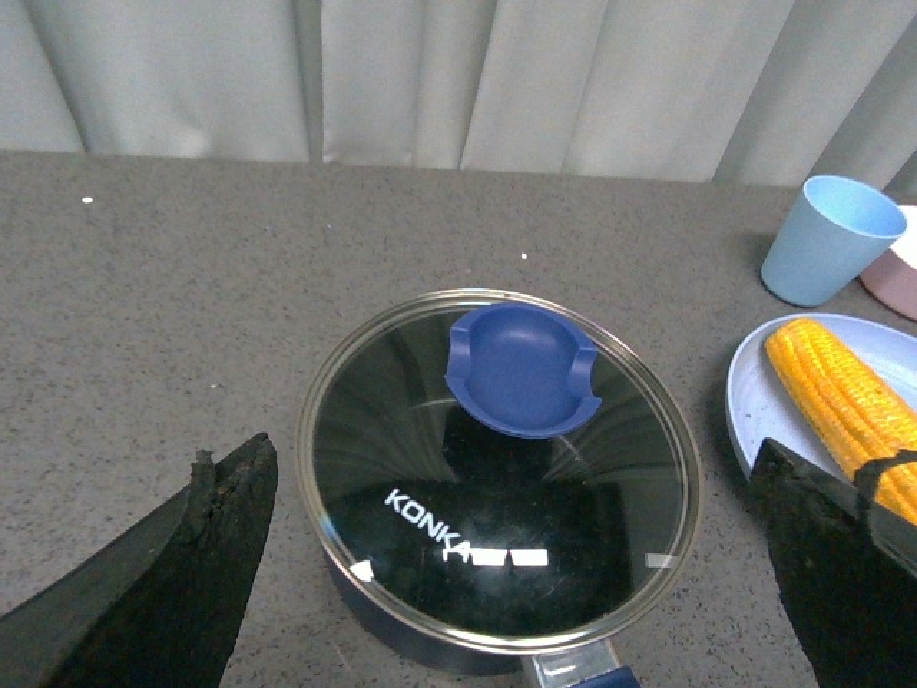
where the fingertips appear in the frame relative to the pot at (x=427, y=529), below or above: above
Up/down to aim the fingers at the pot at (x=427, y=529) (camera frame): down
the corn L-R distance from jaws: 23 cm right
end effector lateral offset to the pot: 2 cm left
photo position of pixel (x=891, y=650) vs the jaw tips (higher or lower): lower
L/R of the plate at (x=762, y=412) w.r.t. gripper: right
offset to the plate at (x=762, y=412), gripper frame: 19 cm right, 16 cm down and 23 cm forward
